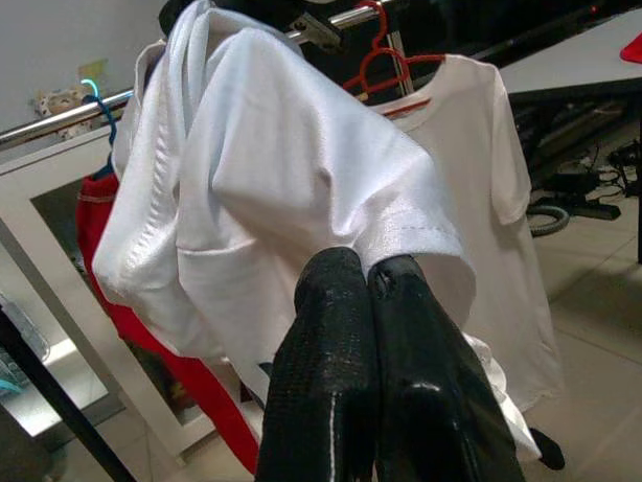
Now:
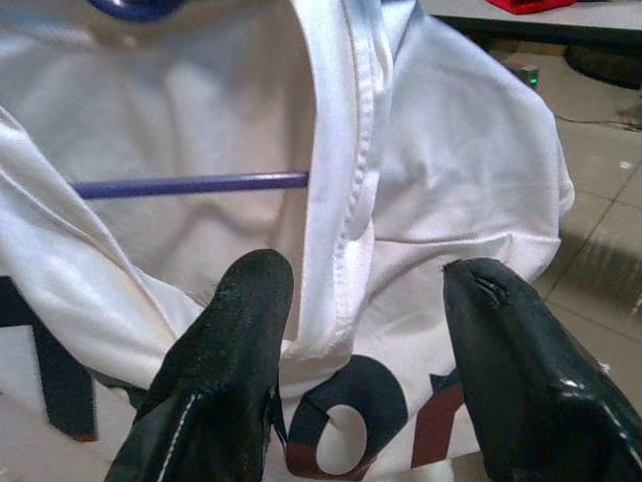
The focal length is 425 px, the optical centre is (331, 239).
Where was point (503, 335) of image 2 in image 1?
on the gripper
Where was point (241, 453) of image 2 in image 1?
on the gripper
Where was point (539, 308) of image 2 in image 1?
on the gripper
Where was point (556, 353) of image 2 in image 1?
on the gripper
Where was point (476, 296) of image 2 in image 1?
on the gripper
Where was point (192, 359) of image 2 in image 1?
on the gripper
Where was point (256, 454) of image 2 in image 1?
on the gripper
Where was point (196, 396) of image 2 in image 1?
on the gripper
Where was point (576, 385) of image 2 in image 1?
on the gripper
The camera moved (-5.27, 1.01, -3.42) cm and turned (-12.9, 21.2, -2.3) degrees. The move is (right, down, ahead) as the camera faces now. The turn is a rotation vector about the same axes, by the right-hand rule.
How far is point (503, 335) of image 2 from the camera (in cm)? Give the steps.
In image 1: it moves with the camera, so can't triangulate
Depth by eye ~ 7.1 cm
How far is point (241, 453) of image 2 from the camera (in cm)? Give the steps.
In image 1: it moves with the camera, so can't triangulate
Depth by eye ~ 6.5 cm
